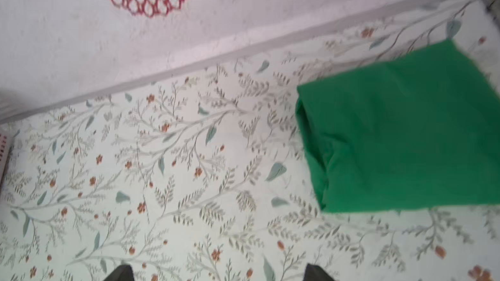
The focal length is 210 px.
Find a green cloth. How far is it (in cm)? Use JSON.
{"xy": [414, 138], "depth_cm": 23.1}
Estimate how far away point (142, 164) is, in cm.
37.6
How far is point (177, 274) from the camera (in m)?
0.30
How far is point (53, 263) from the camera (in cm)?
37.2
